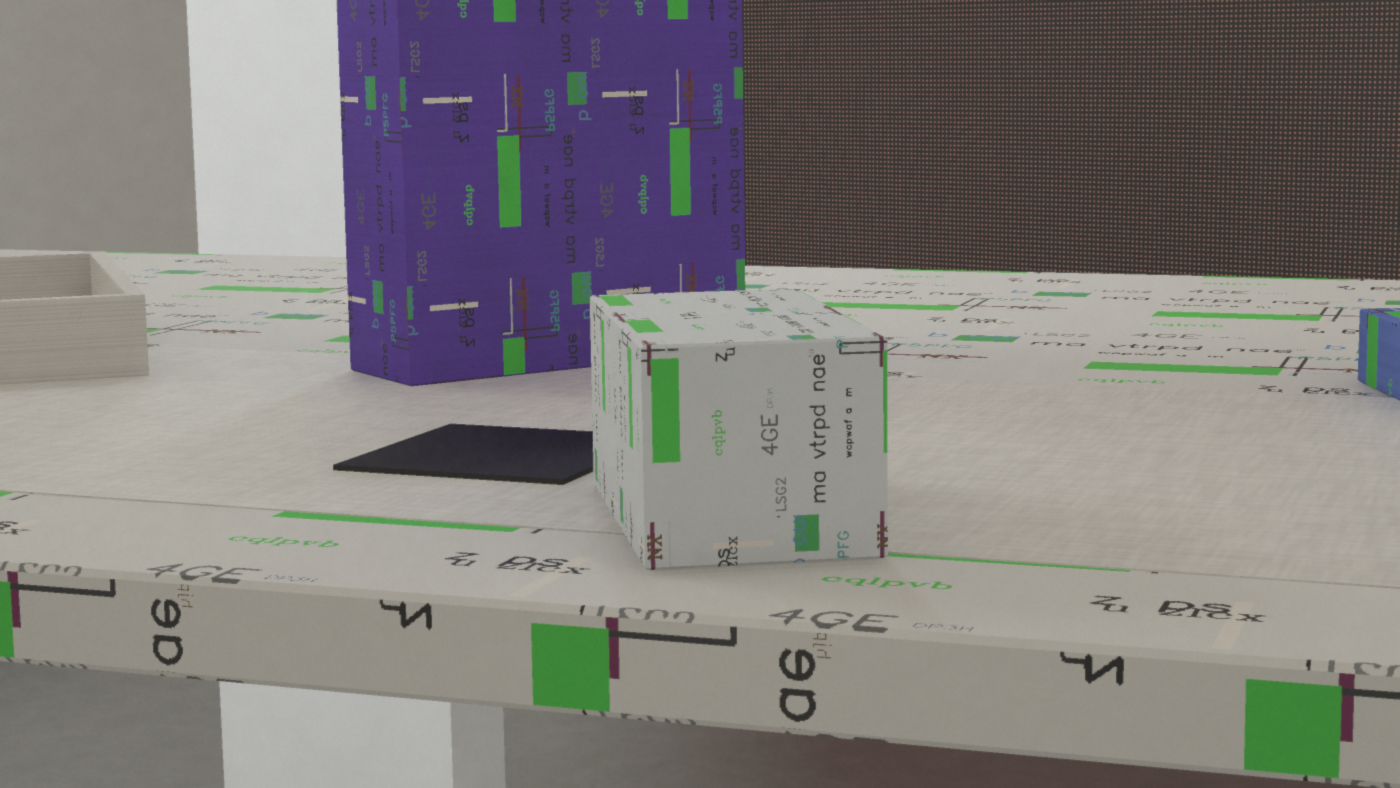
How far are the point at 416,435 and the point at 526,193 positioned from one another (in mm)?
180

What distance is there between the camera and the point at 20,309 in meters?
1.006

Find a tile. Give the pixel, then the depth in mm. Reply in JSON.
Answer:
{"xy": [484, 455], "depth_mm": 814}

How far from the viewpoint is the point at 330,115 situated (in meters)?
2.483

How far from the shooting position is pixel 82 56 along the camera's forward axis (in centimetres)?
382.7

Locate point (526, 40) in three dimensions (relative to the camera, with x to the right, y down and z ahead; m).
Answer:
(-0.073, -0.149, 0.994)

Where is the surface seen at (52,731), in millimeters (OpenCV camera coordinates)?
(-933, 486, 3393)

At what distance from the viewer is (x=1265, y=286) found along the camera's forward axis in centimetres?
130.2

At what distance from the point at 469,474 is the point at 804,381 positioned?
0.174 meters

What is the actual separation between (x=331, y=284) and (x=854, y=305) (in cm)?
32.9

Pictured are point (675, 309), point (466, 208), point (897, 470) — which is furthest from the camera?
point (466, 208)

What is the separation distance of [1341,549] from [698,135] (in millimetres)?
454

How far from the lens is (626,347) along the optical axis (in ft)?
2.198

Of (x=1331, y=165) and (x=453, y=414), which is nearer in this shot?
(x=453, y=414)

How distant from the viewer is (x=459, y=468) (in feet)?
2.596

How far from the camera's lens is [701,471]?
64.7 centimetres

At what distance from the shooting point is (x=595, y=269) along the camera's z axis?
3.368 ft

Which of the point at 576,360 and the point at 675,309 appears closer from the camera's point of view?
the point at 675,309
